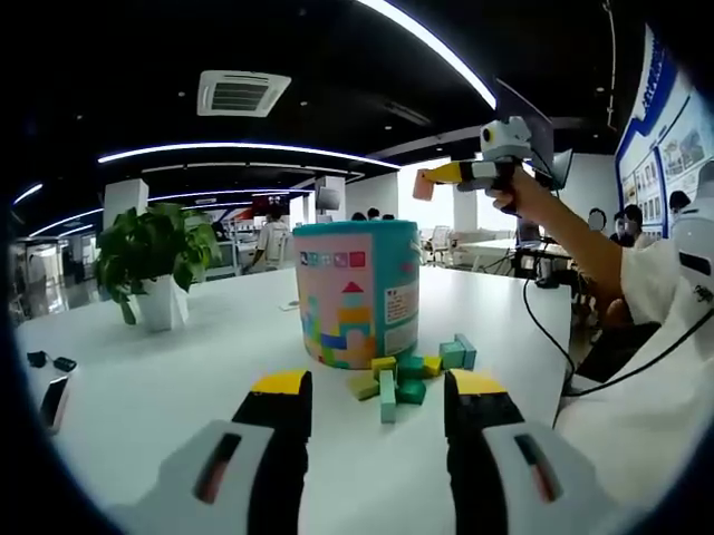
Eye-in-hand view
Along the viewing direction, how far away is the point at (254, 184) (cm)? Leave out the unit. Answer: 599
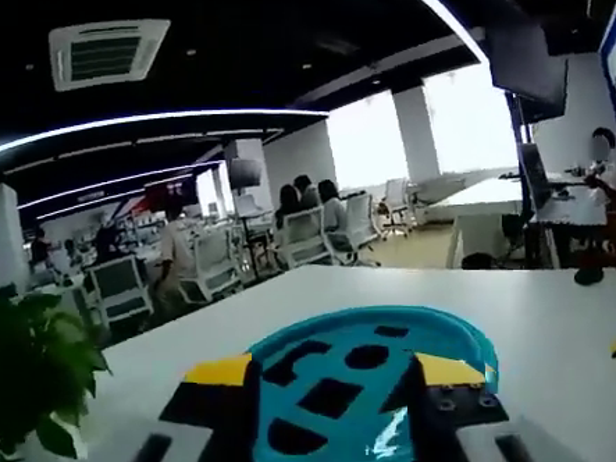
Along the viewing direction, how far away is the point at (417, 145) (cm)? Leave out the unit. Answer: 462
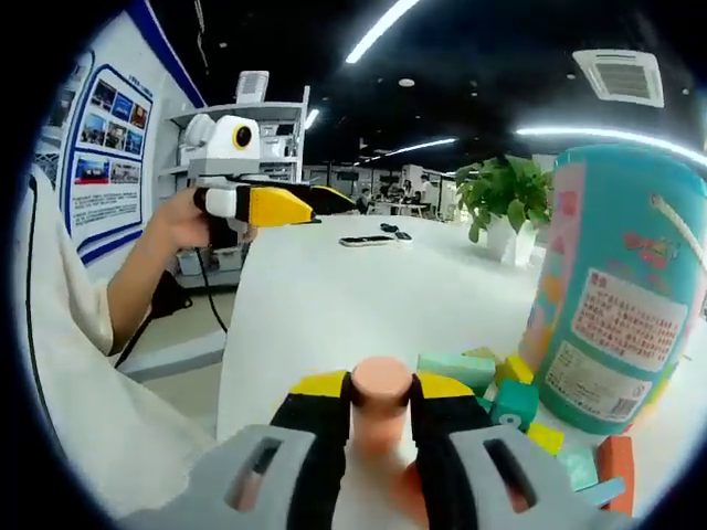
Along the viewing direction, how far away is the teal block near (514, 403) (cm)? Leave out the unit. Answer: 11
